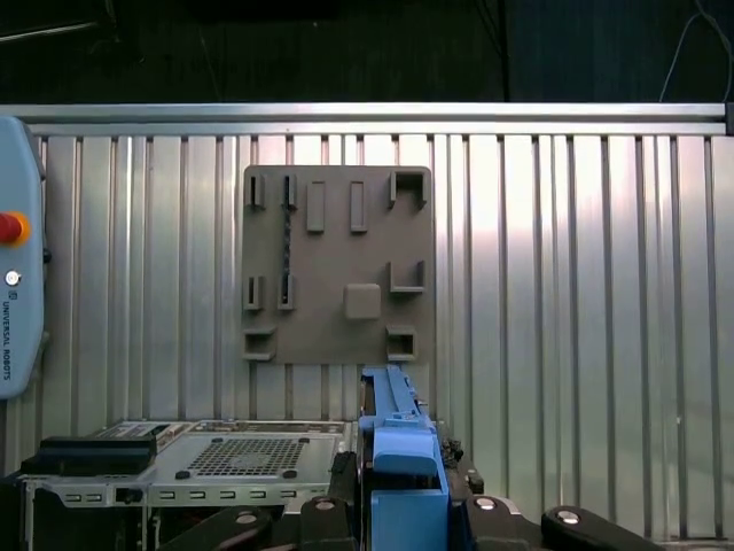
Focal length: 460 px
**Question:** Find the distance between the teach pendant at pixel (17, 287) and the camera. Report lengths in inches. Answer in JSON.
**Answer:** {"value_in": 18.0}

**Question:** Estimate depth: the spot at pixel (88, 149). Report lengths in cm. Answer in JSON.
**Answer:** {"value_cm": 50.6}

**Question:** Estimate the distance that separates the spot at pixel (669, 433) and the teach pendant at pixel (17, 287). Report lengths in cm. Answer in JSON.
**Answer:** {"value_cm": 71.7}

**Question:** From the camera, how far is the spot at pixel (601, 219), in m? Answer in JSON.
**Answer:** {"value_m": 0.510}

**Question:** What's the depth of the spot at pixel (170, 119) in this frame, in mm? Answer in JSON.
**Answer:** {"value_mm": 513}

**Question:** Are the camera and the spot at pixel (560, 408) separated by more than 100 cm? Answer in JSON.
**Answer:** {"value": false}

